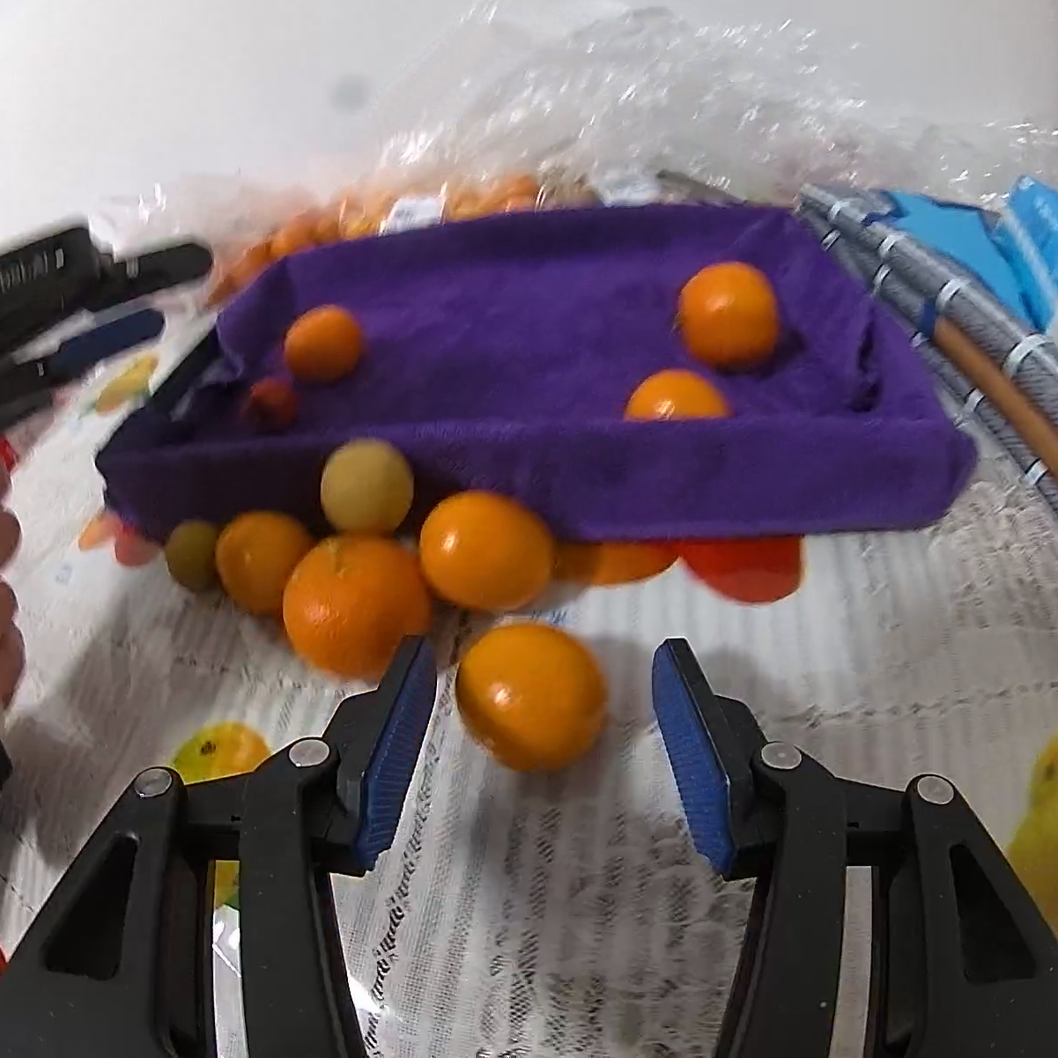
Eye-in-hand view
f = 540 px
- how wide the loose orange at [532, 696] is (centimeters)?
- Maybe 3.4 cm.
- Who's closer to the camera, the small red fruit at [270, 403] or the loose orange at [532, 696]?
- The loose orange is closer to the camera.
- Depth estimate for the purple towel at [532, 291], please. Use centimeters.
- About 27.7 cm from the camera.
